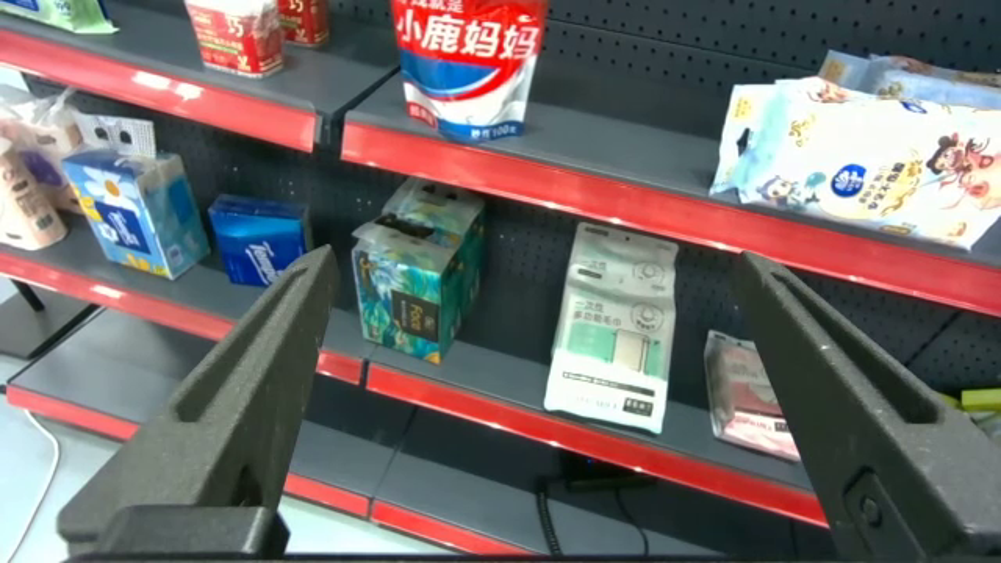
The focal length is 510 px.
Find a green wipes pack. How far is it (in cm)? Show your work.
Pixel: (606, 385)
Endpoints: (560, 317), (671, 337)
Apparent size = √((671 - 560)² + (337 - 317)²) = 113 px
Physical size ≈ 17.2 cm
Distance from the camera = focal length × physical size / apparent size = 510 × 17.2 / 113 = 77.6 cm
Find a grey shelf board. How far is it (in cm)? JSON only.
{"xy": [113, 369], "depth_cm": 112.2}
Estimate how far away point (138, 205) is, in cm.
76.1
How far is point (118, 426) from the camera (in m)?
1.034
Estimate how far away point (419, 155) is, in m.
0.526
